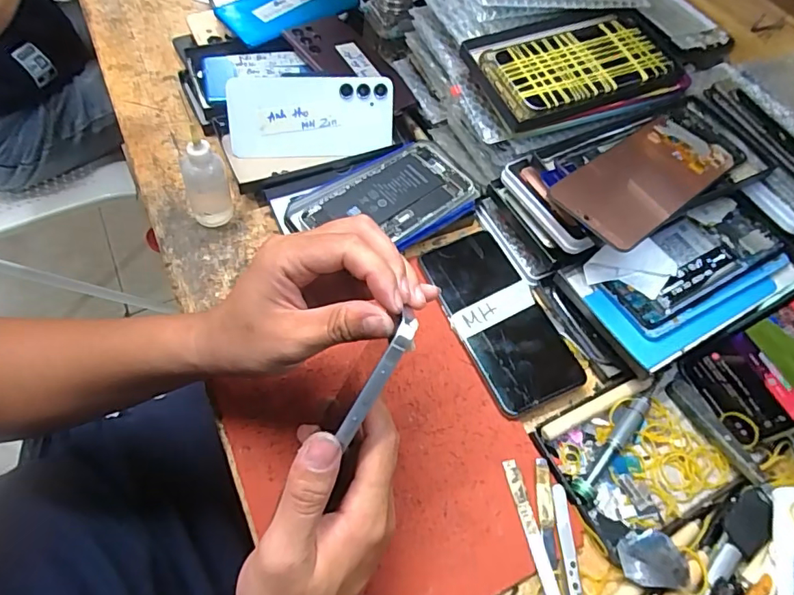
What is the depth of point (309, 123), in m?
0.51
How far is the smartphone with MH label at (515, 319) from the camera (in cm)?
43.5
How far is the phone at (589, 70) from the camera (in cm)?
44.9
